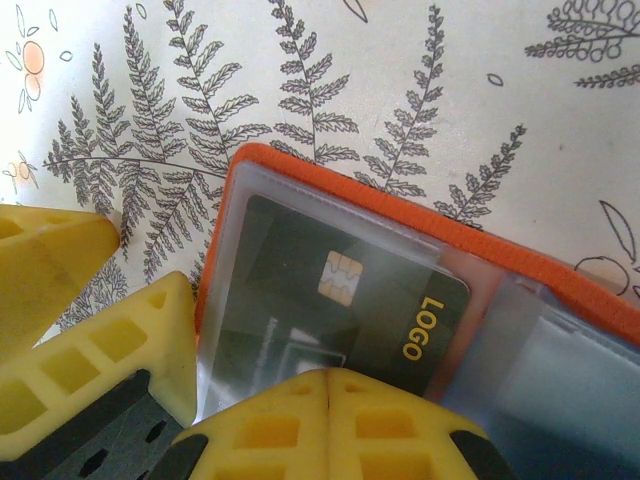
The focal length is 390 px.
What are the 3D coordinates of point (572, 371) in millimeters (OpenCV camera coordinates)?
(44, 23, 68)

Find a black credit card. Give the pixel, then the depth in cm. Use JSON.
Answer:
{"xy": [329, 299], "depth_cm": 9.0}

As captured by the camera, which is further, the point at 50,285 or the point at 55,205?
the point at 55,205

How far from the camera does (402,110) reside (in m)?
0.08

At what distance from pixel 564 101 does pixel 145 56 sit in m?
0.11

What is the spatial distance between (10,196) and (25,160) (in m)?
0.02

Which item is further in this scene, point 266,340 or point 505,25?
point 266,340

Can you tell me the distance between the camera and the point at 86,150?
132 millimetres

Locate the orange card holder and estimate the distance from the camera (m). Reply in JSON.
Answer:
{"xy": [233, 232], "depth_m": 0.100}

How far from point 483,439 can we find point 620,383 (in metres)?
0.03

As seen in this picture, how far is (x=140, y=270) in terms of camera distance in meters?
0.13

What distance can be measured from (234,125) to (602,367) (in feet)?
0.31

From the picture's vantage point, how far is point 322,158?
0.09 metres

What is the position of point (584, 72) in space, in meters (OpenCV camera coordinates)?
(0.045, -0.028, 0.066)

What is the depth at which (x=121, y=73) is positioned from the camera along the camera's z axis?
0.12 meters

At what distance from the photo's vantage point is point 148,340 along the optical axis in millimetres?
91

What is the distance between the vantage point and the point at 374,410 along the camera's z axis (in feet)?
0.23

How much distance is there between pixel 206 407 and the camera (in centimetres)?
12.0

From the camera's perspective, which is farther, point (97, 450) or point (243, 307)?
point (243, 307)
